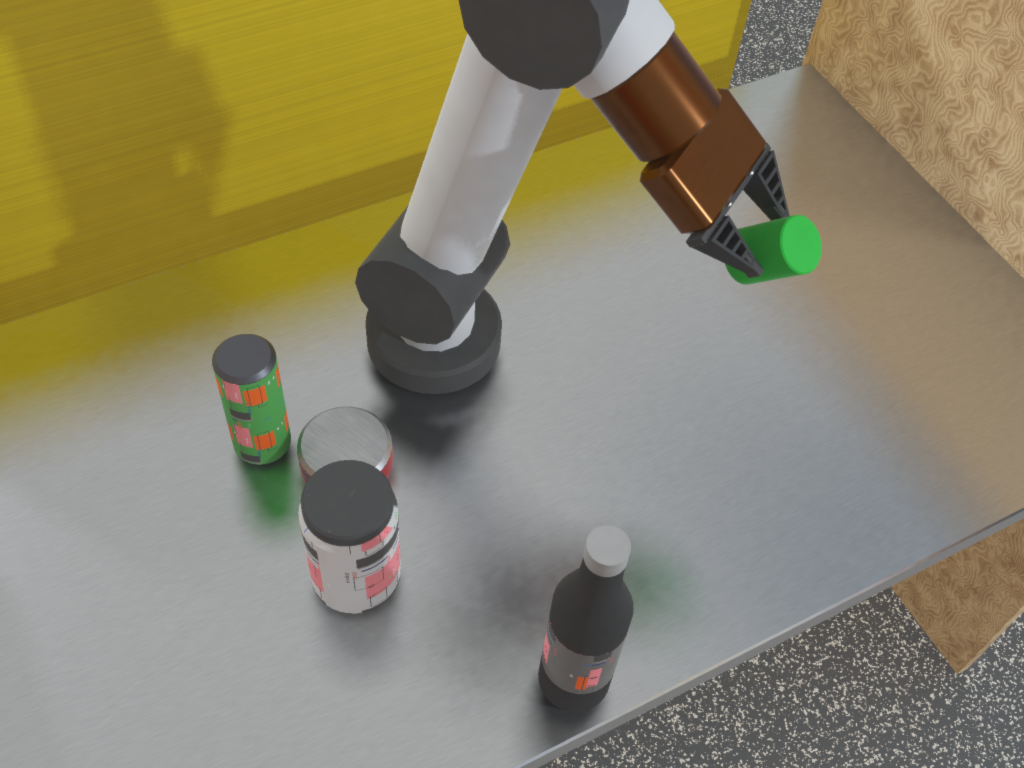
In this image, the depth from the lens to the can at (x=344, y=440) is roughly 1.037 m.
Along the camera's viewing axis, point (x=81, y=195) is 1.254 m out.
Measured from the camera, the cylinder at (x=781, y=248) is 0.820 m away.
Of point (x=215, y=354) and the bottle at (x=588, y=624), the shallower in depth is the bottle at (x=588, y=624).
